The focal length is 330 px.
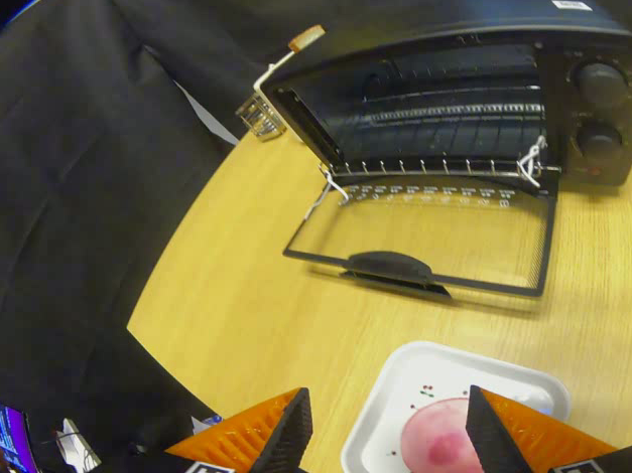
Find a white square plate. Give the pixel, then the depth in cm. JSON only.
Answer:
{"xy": [396, 397], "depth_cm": 22.5}

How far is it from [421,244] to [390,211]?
62 millimetres

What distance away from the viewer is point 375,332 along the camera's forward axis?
27.5cm

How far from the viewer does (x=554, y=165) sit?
0.700ft

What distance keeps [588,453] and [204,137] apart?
0.857 metres

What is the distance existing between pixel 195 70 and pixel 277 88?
666 millimetres

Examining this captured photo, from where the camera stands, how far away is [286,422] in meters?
0.104

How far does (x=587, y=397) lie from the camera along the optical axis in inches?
5.52

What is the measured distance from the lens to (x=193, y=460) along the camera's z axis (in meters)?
0.069

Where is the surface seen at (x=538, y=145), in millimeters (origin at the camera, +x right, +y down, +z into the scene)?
(178, -93, 214)

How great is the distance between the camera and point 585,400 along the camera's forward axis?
0.140 meters

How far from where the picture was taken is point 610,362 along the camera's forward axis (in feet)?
0.465

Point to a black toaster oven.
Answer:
(487,94)

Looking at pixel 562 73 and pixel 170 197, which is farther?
pixel 170 197

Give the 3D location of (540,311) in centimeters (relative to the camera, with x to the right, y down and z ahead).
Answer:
(16.9, 6.5, 19.8)

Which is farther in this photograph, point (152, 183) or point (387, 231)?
point (152, 183)

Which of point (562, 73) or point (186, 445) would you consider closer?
point (186, 445)

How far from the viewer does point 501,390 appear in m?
0.182

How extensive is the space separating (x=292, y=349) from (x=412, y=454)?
6.64 inches
